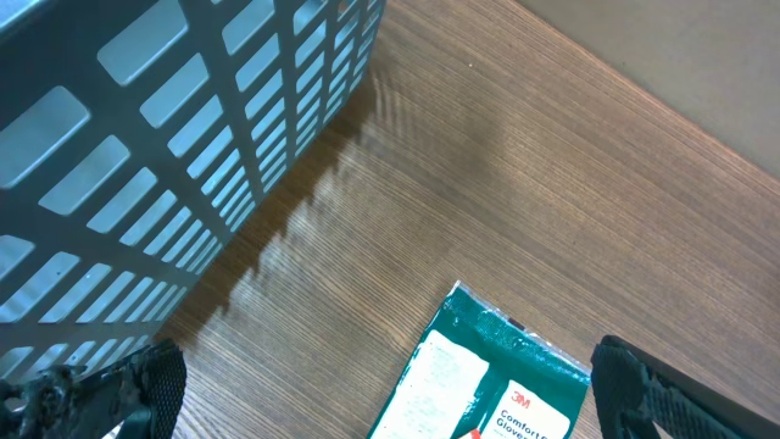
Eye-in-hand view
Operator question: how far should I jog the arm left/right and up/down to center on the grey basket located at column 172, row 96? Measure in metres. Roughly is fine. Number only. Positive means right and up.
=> (-0.07, 0.05)
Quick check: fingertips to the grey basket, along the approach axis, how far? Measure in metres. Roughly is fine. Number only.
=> 0.06
